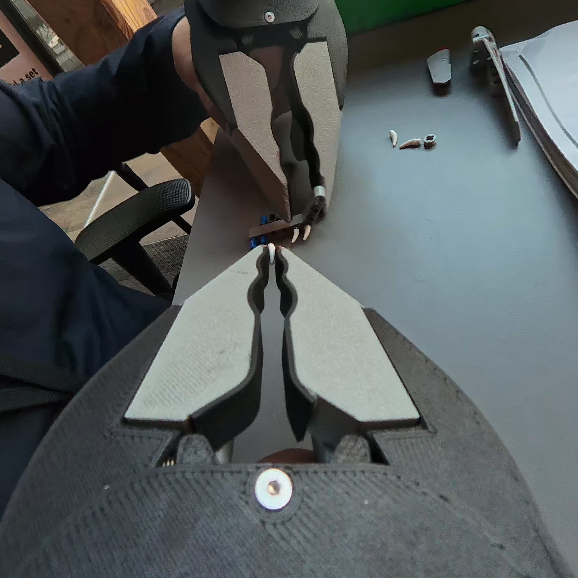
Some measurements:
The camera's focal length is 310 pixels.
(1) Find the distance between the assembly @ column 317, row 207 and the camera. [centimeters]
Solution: The depth is 19.0cm.
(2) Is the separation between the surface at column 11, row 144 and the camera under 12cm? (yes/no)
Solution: No
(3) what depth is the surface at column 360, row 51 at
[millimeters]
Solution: It's roughly 277mm from the lens.
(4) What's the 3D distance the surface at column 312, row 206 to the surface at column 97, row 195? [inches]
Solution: 97.3in or so.
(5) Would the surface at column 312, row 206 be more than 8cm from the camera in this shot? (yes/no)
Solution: Yes
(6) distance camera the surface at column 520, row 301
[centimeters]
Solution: The depth is 14.2cm.
